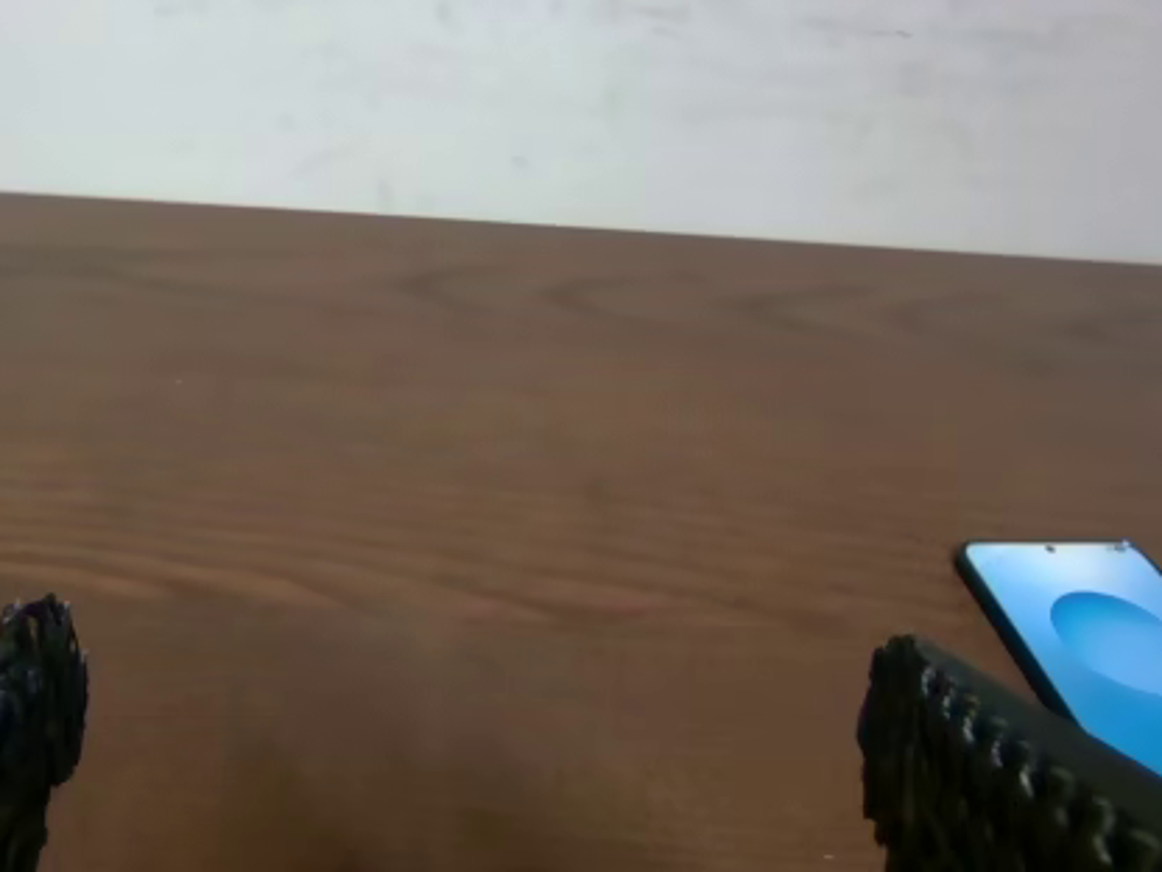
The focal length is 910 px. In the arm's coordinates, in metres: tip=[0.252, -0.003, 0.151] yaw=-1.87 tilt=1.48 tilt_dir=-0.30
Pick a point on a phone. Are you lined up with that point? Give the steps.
Phone: pixel (1127, 663)
Where the gripper would land if lowered vertically: below the picture
Gap right in the picture ≈ 0.236 m
Gap up in the picture ≈ 0.148 m
Picture right, in the arm's axes = (cos(yaw), sin(yaw)) = (cos(-1.87), sin(-1.87)) = (-0.295, -0.956)
Picture up, in the arm's axes = (-sin(yaw), cos(yaw)) = (0.956, -0.295)
Move = gap right * picture right + gap up * picture up = 0.236 * (-0.295, -0.956) + 0.148 * (0.956, -0.295) = (0.072, -0.269) m
Target = tip + move = (0.252, -0.003) + (0.072, -0.269) = (0.324, -0.272) m
Length of the move = sqrt(0.072^2 + (-0.269)^2) = 0.278 m
Lined up (within 0.02 m)? 0.278 >= 0.02, so no
